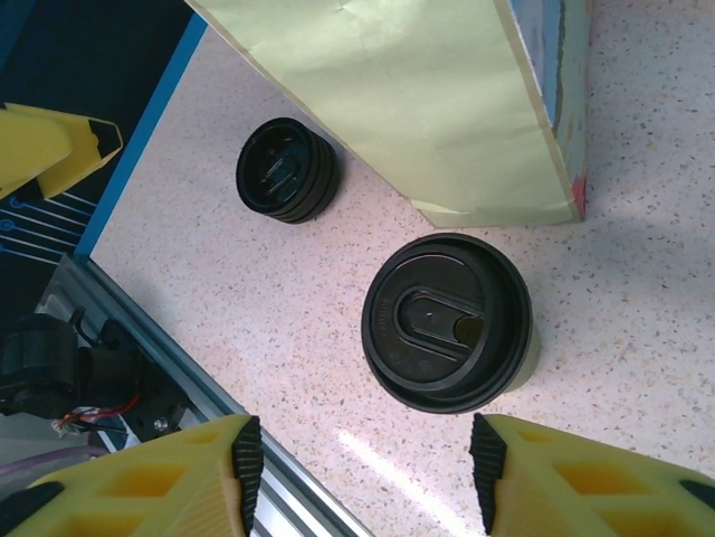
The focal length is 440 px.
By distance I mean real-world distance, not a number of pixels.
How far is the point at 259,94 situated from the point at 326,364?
0.349 m

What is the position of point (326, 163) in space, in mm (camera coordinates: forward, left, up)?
(392, 29, 98)

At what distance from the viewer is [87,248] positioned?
26.83 inches

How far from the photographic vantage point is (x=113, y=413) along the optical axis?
0.482m

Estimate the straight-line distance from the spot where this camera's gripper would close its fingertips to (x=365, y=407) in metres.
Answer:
0.264

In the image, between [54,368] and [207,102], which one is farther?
[207,102]

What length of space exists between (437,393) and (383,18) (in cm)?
15.4

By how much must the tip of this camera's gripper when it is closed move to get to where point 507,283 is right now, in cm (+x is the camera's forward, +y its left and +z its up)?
(10.7, -6.7, 3.0)

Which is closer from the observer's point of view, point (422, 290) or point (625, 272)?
point (422, 290)

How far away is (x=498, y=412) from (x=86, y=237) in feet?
2.236

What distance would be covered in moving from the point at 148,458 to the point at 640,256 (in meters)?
0.298

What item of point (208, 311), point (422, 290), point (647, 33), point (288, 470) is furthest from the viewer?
point (208, 311)

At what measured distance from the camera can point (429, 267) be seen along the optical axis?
0.702 feet

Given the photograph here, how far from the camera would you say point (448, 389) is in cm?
19.5

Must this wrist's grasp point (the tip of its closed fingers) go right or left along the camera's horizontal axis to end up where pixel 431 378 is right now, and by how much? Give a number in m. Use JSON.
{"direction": "right", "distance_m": 0.032}

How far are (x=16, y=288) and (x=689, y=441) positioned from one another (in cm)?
83.5

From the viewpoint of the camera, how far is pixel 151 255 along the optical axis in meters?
0.564

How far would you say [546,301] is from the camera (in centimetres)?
29.7

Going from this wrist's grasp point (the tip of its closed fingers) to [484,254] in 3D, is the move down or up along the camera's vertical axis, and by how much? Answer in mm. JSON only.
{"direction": "up", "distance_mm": 43}

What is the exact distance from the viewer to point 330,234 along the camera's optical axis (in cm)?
41.4

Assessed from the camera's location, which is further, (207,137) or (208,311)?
(207,137)

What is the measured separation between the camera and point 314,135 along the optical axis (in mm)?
389

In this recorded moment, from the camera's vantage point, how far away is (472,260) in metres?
0.202

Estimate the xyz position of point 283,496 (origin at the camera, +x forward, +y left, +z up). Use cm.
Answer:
(36.4, 6.4, -18.6)

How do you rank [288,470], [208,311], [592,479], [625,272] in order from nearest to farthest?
[592,479] → [625,272] → [288,470] → [208,311]

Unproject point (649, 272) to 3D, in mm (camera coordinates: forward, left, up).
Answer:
(270, -181, 0)

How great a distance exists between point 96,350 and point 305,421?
0.252 m
